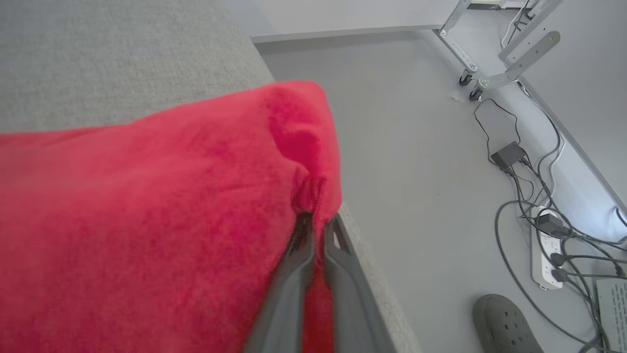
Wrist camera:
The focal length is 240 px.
more distant: the spot at [288, 21] or the spot at [60, 84] ... The spot at [288, 21].
Distance (the spot at [60, 84], the spot at [58, 16]) ... 0.078 m.
estimated depth of the spot at [58, 16] ... 0.170 m.
